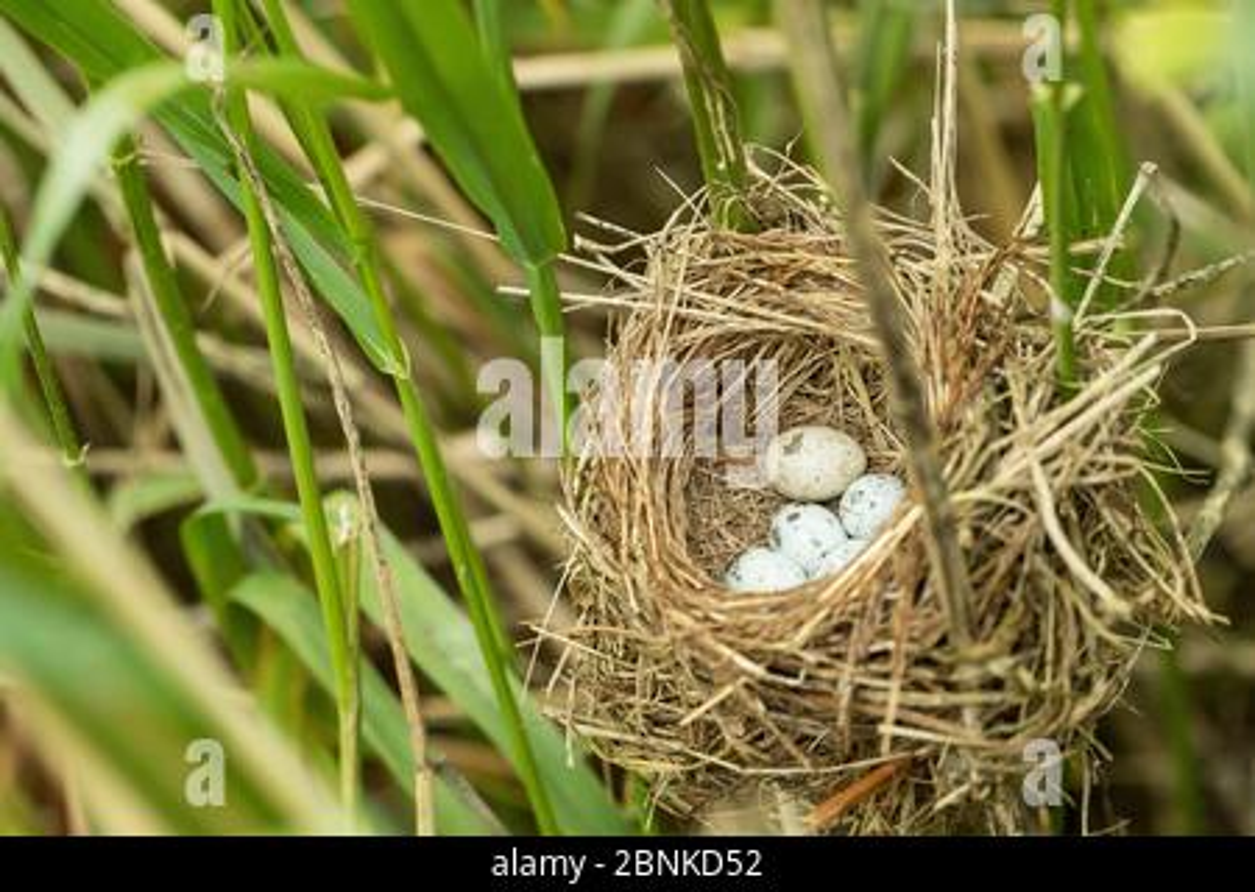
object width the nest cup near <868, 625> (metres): 0.11
